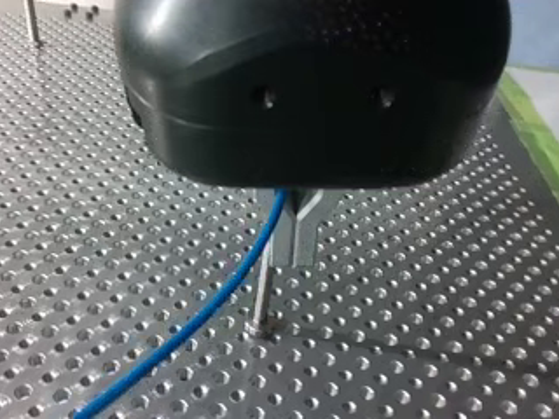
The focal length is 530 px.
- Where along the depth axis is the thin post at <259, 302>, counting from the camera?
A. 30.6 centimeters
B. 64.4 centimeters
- A.
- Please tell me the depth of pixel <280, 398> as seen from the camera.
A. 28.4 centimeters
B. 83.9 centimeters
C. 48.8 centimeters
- A.
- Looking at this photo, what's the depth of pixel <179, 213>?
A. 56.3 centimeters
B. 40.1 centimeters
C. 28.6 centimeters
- B.
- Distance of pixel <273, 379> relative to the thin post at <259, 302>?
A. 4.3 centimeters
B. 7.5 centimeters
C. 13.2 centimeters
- A.
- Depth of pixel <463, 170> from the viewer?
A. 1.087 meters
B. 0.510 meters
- B.
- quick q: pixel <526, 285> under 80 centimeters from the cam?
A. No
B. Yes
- B.
